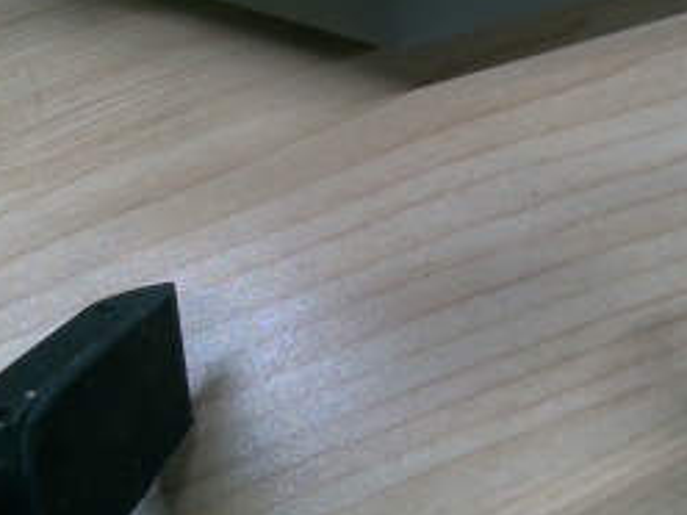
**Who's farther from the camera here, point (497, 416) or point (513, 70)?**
point (513, 70)

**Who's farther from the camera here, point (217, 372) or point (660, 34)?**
point (660, 34)

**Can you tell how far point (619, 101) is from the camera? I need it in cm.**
roughly 13.5 centimeters

